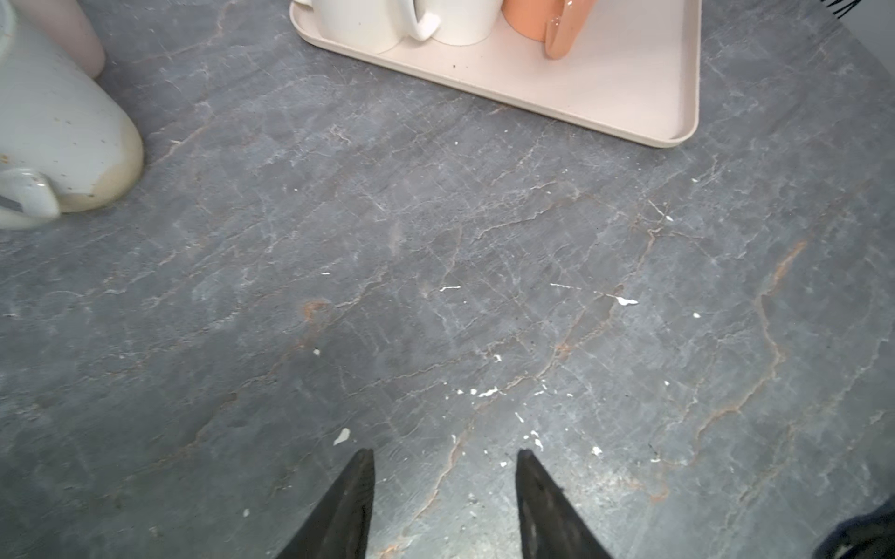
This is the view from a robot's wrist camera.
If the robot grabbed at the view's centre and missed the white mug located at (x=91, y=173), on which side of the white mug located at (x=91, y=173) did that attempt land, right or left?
right

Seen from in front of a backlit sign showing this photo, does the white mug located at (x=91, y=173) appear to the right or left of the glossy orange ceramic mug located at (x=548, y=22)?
left

